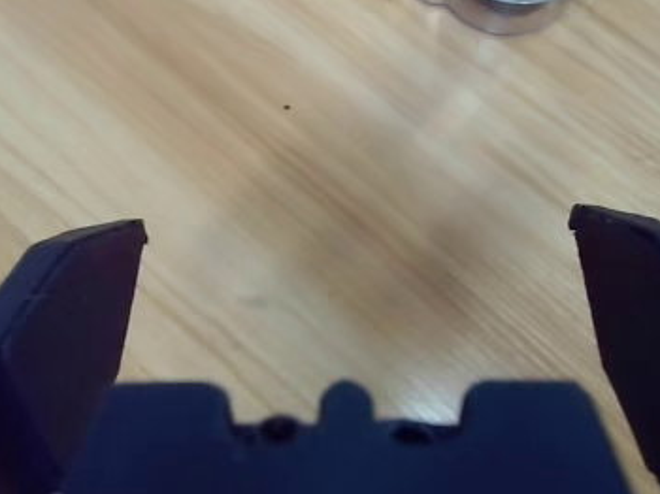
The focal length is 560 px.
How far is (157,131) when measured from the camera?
0.265m

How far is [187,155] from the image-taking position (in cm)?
26.2

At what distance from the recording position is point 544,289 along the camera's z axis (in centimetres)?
23.9

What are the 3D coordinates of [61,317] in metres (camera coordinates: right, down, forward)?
(-0.042, 0.011, 0.088)

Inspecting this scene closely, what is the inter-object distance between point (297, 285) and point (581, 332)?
0.124 meters

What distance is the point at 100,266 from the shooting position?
0.334ft

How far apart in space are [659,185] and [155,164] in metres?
0.227

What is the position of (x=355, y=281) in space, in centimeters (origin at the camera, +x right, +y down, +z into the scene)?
(1.1, 1.5, 24.6)

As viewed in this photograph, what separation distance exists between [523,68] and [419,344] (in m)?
0.135

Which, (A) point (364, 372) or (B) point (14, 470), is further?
(A) point (364, 372)

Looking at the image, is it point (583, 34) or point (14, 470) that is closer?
point (14, 470)

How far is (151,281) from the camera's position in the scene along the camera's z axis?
25.3cm

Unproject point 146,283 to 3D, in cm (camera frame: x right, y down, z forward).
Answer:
(-8.2, 1.7, 25.3)

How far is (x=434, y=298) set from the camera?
0.795 ft

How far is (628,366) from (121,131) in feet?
0.784

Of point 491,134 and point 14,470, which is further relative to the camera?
point 491,134

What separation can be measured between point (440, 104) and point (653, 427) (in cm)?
19.4

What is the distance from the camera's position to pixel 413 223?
0.249 metres

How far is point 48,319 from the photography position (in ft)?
0.275

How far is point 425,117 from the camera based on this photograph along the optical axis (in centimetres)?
25.7

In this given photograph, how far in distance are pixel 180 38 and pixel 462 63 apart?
13.5 centimetres
